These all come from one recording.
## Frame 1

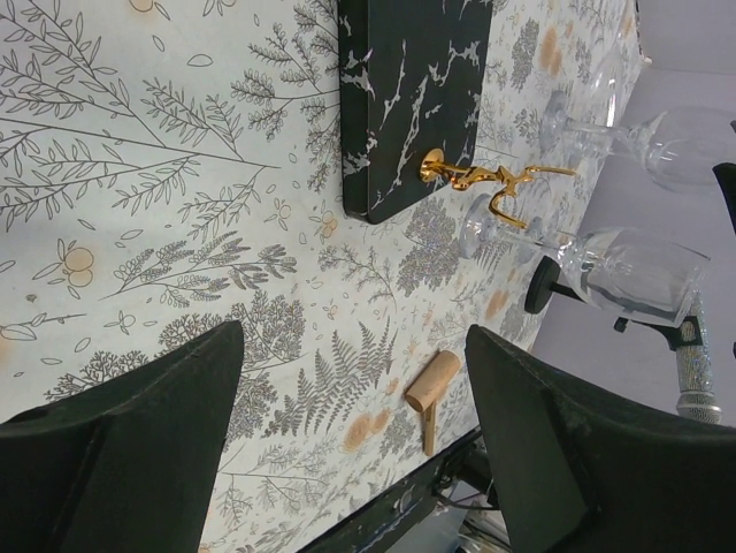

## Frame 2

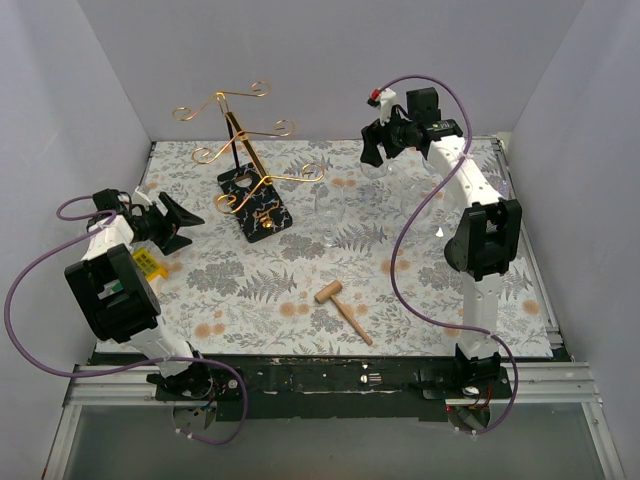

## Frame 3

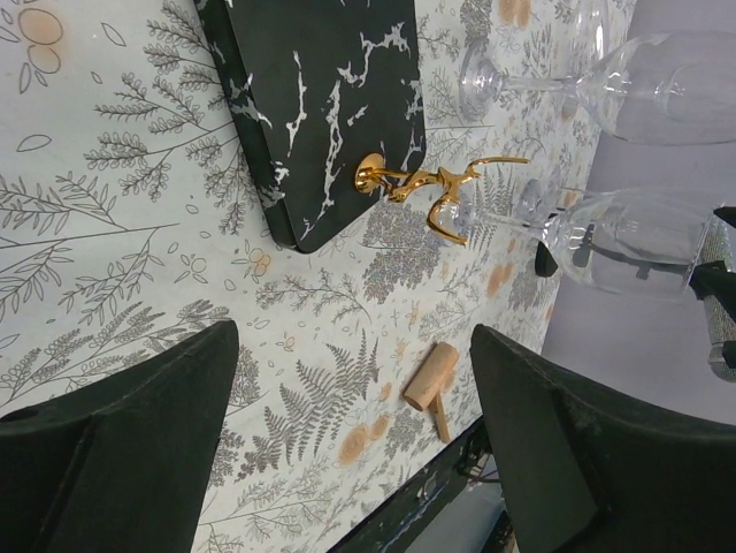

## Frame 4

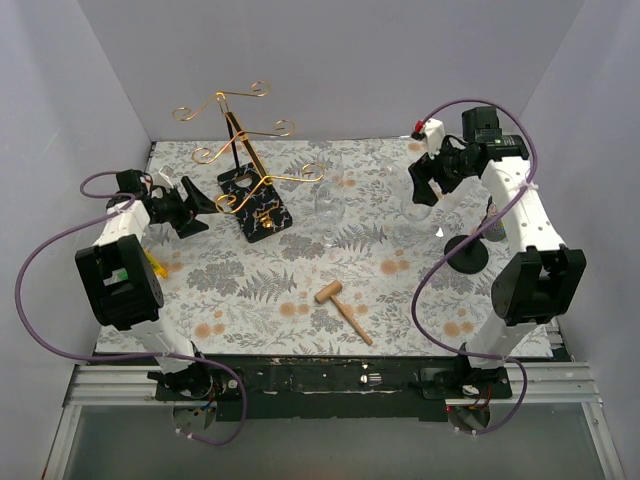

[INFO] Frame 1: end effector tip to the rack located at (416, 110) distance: 18.3 cm
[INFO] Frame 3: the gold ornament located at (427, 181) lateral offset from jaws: 4.0 cm to the right
